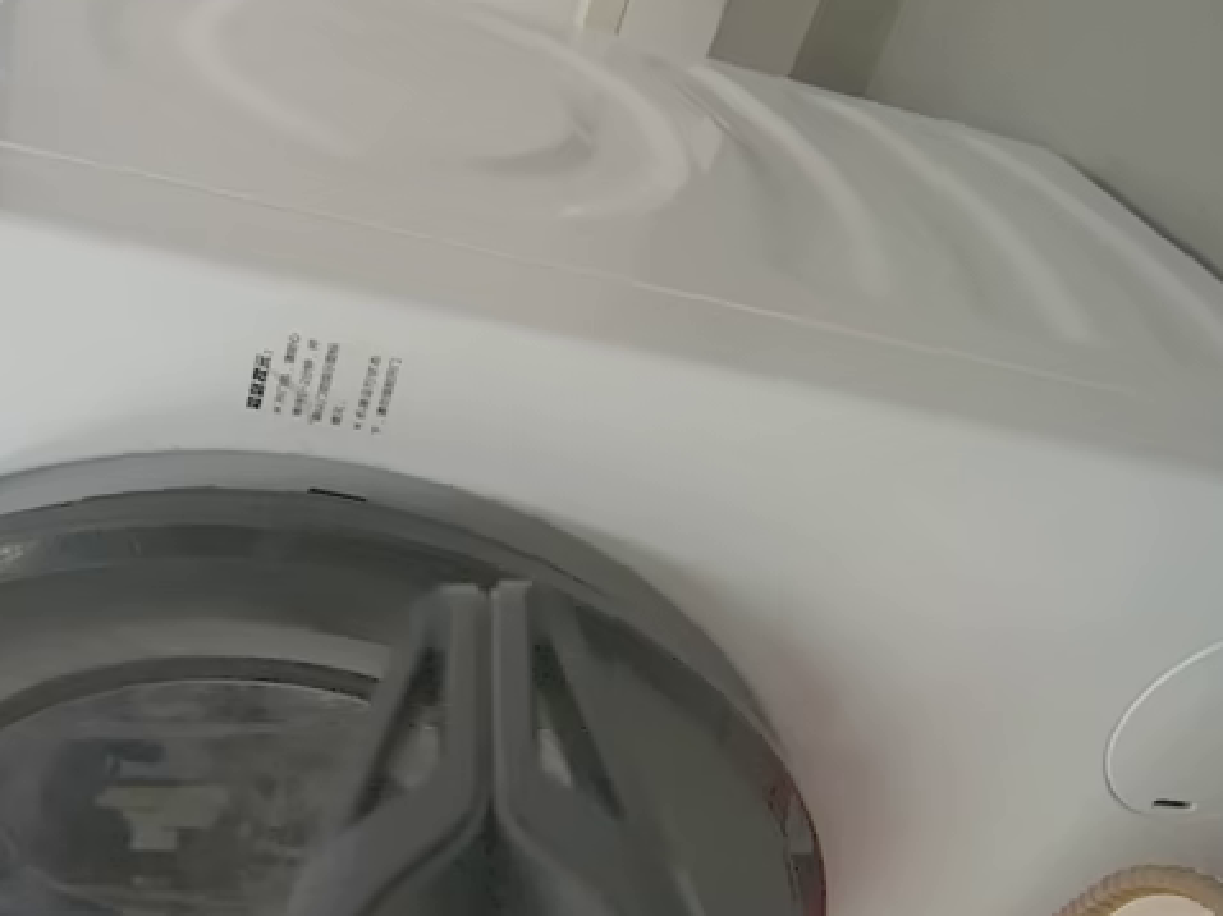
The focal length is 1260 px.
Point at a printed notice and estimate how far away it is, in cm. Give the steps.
Location: (318, 379)
Endpoints: (250, 365), (395, 397)
Span in the image = √((395 − 250)² + (397 − 365)²) = 148 px
Real span ≈ 4.7 cm
Distance from the camera = focal length × real span ÷ span in the image = 1260 × 4.7 ÷ 148 = 40.0 cm
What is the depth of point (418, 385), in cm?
40.1
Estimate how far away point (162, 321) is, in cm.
39.0
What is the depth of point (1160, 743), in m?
0.497
